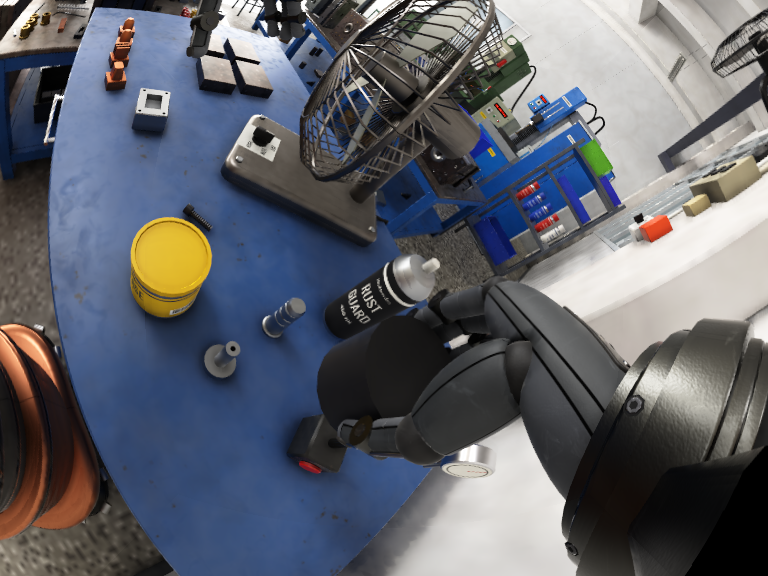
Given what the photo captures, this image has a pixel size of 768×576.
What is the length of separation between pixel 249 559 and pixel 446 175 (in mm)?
1695

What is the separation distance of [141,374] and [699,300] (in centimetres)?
87.9

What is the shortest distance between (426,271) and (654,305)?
0.477 m

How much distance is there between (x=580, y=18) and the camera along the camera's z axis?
3157 mm

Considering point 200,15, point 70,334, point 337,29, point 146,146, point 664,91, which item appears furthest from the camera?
point 664,91

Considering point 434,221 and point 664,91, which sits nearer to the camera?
point 434,221

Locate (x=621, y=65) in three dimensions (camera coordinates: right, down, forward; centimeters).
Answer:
(408.8, -382.9, 309.4)

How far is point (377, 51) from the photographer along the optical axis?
1.658 ft

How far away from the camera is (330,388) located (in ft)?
0.438

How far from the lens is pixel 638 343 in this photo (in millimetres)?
455

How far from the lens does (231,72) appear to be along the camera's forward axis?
0.512 m

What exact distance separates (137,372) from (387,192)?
6.530 ft

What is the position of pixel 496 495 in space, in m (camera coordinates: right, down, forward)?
(0.197, 0.363, 0.423)

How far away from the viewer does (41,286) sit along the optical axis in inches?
21.41

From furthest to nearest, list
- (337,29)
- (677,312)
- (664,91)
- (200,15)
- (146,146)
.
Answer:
1. (664,91)
2. (337,29)
3. (677,312)
4. (146,146)
5. (200,15)

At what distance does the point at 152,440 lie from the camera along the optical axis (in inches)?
8.91

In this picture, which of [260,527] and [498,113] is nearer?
[260,527]

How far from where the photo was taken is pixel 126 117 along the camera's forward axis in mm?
325

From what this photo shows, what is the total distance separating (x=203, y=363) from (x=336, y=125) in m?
2.149

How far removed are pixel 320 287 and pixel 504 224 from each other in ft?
9.530

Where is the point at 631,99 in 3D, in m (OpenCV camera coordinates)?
(4.164, -3.171, 3.221)

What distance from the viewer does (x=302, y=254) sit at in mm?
493

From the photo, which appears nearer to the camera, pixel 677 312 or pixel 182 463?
pixel 182 463
